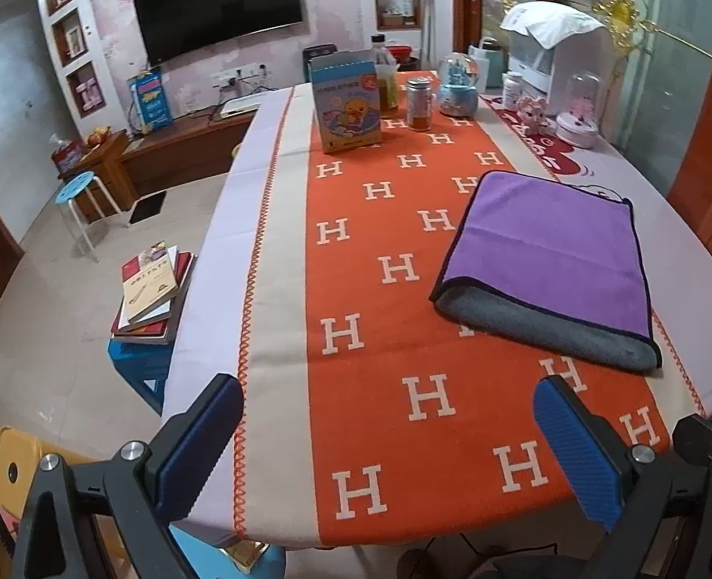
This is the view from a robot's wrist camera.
Pixel (172, 250) is less than 34 centimetres from camera, true? Nope.
Give me the depth of pixel (352, 507). Answer in cm. It's about 26.8 centimetres away.
Estimate, in the real 3D scene, the distance from pixel (352, 507) to pixel (172, 250). Answer in cm. About 78.7 centimetres.
ok so pixel (341, 520) and pixel (227, 456), which one is further away from the camera in this shot Probably pixel (227, 456).
